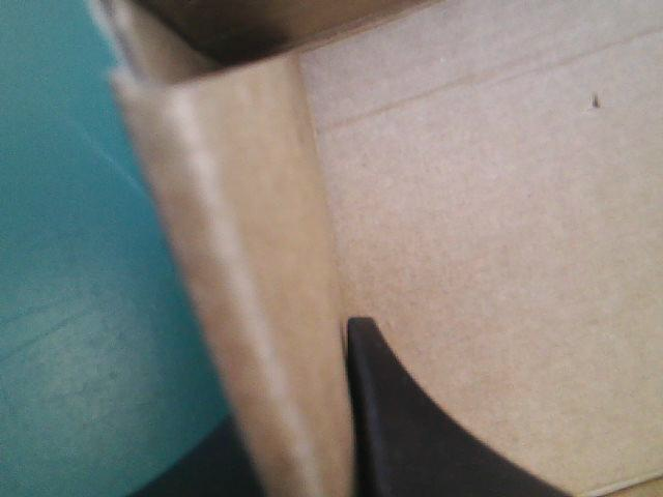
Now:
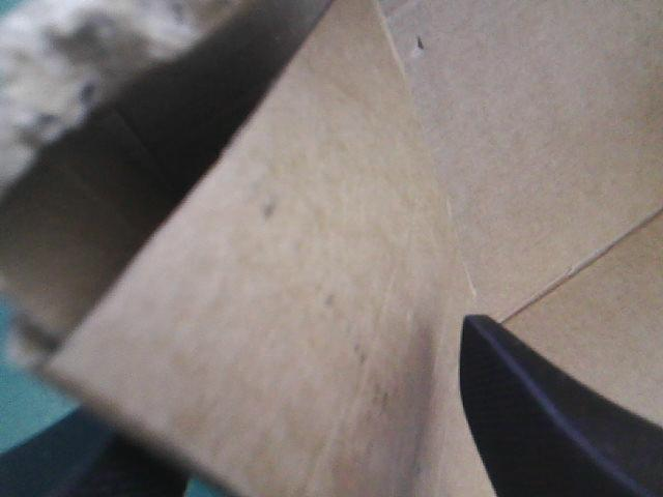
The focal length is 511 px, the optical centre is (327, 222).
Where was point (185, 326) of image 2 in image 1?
moved
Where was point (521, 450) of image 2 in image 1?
on the gripper
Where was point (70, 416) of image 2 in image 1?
on the gripper
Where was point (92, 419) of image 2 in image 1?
on the gripper
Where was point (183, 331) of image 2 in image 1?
moved
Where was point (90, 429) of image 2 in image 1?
on the gripper
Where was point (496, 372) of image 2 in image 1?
on the gripper
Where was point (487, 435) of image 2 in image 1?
on the gripper
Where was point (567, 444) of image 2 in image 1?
on the gripper
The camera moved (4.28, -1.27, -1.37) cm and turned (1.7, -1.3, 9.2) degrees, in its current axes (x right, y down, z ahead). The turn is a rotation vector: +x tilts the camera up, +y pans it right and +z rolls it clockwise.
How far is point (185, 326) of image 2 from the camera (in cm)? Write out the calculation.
Same point in image 1: it moved, so can't triangulate
Estimated depth ≈ 6.4 cm
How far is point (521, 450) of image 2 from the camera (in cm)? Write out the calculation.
Same point in image 1: it moves with the camera, so can't triangulate
Estimated depth ≈ 8.7 cm
